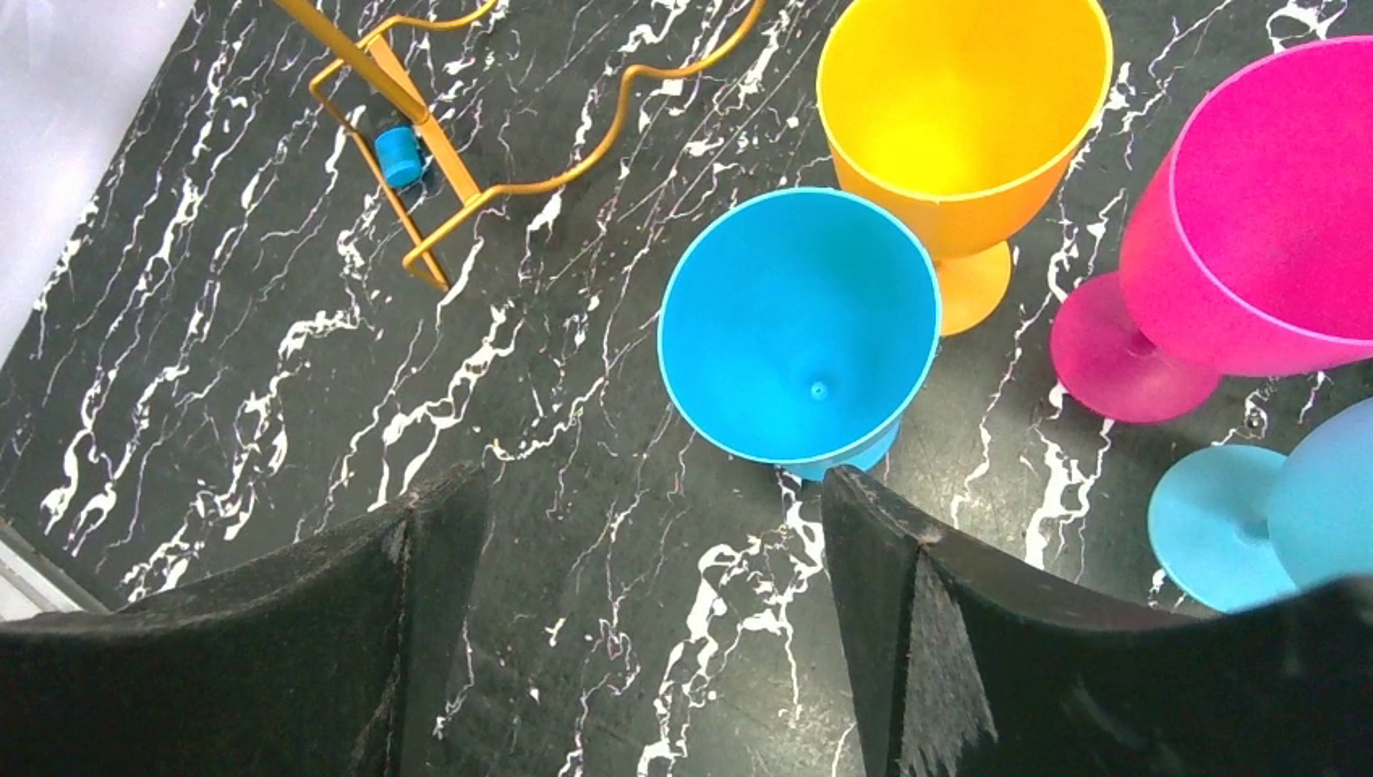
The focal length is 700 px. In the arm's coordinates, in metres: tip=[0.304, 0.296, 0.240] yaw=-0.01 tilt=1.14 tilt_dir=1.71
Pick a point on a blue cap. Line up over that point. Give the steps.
Blue cap: pixel (397, 146)
Where the gripper would land: (796, 529)
Offset right in the picture ~ -0.242 m
Offset up in the picture ~ 0.247 m
Picture right, in the arm's axes = (cos(yaw), sin(yaw)) = (cos(-0.01), sin(-0.01)) = (1.000, -0.010)
Picture up, in the arm's axes = (-sin(yaw), cos(yaw)) = (0.010, 1.000)
Move = offset right * picture right + offset up * picture up = -0.242 * (1.000, -0.010) + 0.247 * (0.010, 1.000) = (-0.240, 0.249) m
Goal = tip + move = (0.304, 0.296) + (-0.240, 0.249) = (0.064, 0.545) m
Distance to move = sqrt((-0.240)**2 + 0.249**2) = 0.346 m
Lined up already (within 0.02 m)? 0.346 >= 0.02, so no
